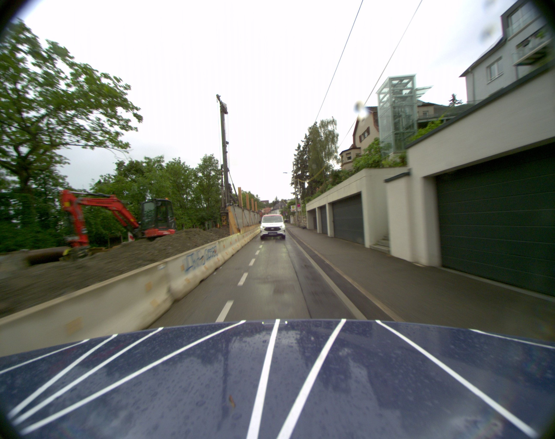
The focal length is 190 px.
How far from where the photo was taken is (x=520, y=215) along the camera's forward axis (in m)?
3.13

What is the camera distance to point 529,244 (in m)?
3.05

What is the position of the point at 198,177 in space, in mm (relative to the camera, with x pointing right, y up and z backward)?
(-15315, 8357, -37297)

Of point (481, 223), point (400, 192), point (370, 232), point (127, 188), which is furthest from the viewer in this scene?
point (127, 188)

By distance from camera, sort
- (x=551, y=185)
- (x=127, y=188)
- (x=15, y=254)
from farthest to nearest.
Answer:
1. (x=127, y=188)
2. (x=15, y=254)
3. (x=551, y=185)

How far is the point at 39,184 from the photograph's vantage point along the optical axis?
13166 millimetres

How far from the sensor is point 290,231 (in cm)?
2215

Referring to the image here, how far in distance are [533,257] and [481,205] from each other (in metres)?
1.13

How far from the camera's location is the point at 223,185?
108 ft

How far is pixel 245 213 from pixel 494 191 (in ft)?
48.5

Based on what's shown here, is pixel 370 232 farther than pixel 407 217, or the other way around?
pixel 370 232

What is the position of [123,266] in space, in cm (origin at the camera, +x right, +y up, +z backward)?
(-320, -93, -402)

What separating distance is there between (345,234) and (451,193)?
6.68 meters

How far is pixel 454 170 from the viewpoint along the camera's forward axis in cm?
388

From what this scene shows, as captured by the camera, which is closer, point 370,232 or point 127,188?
point 370,232

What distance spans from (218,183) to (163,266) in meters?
36.7

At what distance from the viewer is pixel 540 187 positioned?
287 cm

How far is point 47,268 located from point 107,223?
840cm

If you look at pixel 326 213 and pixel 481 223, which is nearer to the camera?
pixel 481 223

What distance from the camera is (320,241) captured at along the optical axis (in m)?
12.7

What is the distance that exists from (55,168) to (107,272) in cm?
1352

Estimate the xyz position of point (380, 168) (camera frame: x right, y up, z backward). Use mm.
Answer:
(10683, 5566, -20488)

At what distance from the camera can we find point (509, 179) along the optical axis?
323 centimetres
